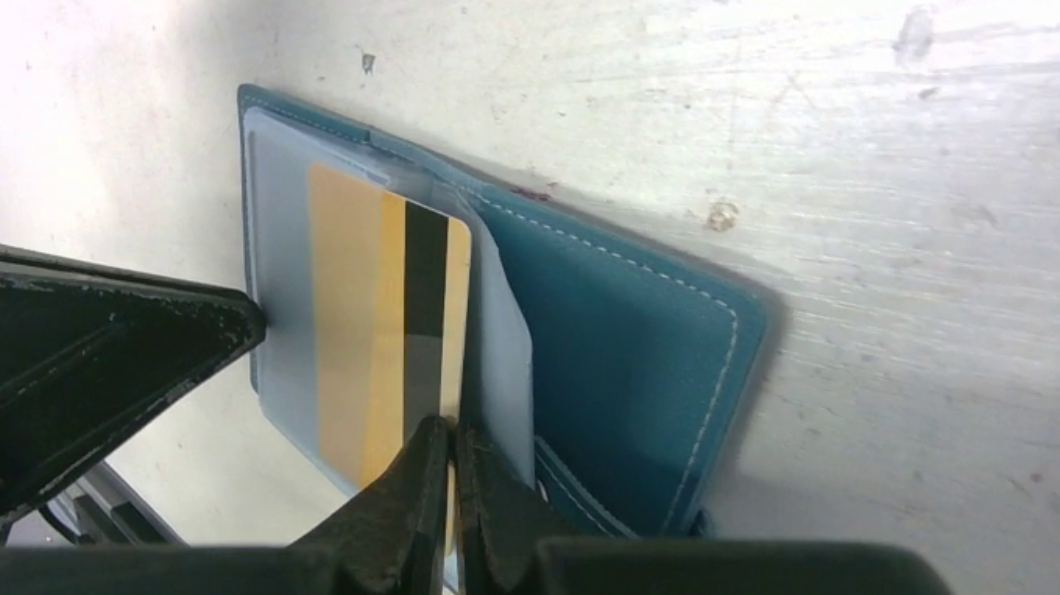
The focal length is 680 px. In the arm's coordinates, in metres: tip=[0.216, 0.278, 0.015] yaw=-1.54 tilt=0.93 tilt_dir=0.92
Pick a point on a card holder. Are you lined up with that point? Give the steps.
Card holder: pixel (646, 324)
Where the gripper would land if it went straight down: (488, 420)
Offset right in the image ≈ 0.040 m
Offset up in the image ≈ 0.033 m
Image right, in the arm's axes = (cos(yaw), sin(yaw)) = (cos(-1.54), sin(-1.54)) = (0.031, -1.000)
Image up, in the arm's axes = (-sin(yaw), cos(yaw)) = (1.000, 0.031)
Move = offset right × image right + offset up × image up = 0.040 × (0.031, -1.000) + 0.033 × (1.000, 0.031) = (0.034, -0.039) m
Goal = tip + move = (0.216, 0.278) + (0.034, -0.039) = (0.250, 0.239) m
Distance to move = √(0.034² + (-0.039)²) = 0.052 m
Lined up (within 0.02 m)? 0.052 ≥ 0.02, so no
